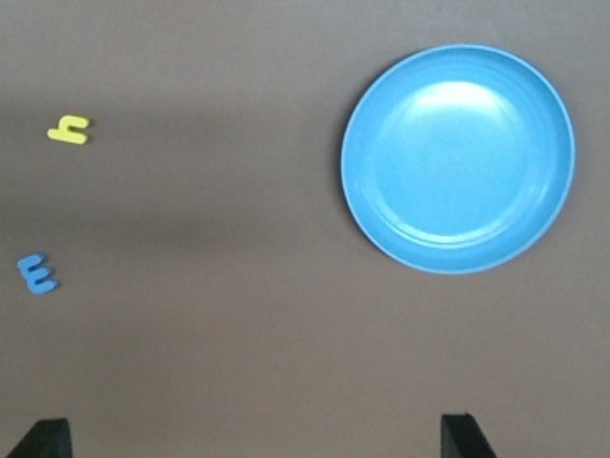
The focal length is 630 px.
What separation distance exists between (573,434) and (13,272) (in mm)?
562

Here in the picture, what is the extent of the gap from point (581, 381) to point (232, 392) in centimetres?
33.7

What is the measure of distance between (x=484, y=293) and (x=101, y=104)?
1.265 feet

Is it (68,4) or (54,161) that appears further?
(54,161)

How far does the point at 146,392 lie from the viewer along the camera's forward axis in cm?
61.9

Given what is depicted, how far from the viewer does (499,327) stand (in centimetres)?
59.3

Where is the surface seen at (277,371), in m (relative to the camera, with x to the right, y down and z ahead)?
(-0.026, 0.136, 0.610)

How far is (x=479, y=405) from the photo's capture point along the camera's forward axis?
61.7 cm

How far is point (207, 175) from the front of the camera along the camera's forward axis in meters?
0.556

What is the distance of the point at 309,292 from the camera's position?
23.09 inches

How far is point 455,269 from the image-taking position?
55.5 centimetres

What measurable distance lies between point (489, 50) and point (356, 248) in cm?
20.5

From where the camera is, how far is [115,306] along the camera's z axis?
594 millimetres

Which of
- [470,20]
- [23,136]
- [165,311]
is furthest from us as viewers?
[165,311]

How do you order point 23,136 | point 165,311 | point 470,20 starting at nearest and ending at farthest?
point 470,20, point 23,136, point 165,311

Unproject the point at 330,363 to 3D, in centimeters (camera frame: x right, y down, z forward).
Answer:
(2.5, 12.8, 60.7)

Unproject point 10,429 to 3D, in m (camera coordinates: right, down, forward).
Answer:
(-0.296, 0.201, 0.634)

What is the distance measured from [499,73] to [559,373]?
29.3 cm

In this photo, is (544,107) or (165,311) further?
(165,311)

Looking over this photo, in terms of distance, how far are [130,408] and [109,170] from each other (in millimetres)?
239

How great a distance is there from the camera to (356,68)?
0.528 meters

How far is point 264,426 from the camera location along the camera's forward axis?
0.628 meters
